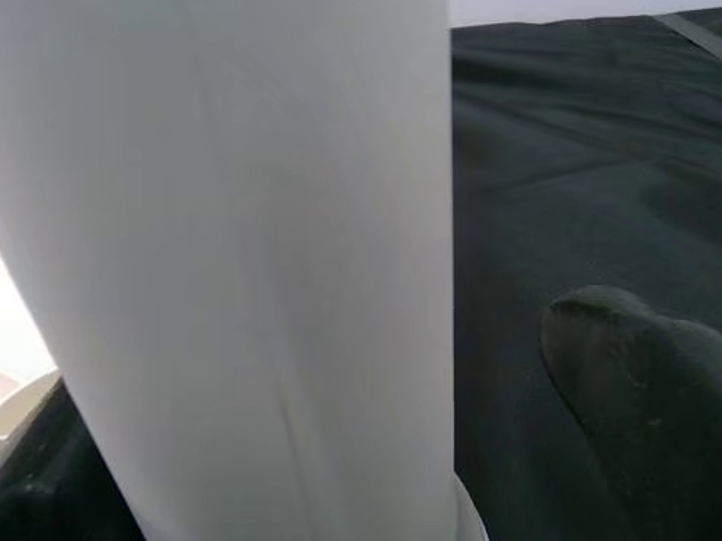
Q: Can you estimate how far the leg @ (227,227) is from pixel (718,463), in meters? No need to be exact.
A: 0.05 m.
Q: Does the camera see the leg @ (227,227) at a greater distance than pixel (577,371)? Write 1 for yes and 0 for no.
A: 0
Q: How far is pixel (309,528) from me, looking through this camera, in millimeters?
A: 60 mm.
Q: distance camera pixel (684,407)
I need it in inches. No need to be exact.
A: 3 in.
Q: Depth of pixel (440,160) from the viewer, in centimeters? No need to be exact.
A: 5 cm.
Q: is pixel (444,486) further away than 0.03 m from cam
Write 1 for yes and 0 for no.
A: 1
